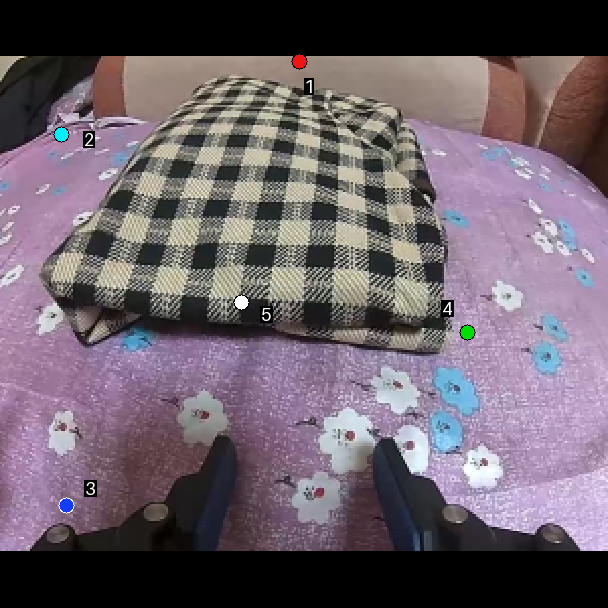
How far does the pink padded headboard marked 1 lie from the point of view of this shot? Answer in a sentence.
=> The range from the camera to the pink padded headboard marked 1 is 47.2 centimeters.
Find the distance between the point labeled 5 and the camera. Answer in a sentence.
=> The point labeled 5 is at a depth of 14.5 centimeters.
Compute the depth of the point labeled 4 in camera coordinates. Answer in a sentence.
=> The image puts the point labeled 4 at a depth of 17.9 centimeters.
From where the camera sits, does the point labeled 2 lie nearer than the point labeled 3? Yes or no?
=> No.
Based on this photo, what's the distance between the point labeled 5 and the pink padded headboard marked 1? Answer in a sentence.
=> The direct distance between the point labeled 5 and the pink padded headboard marked 1 works out to 51.7 centimeters.
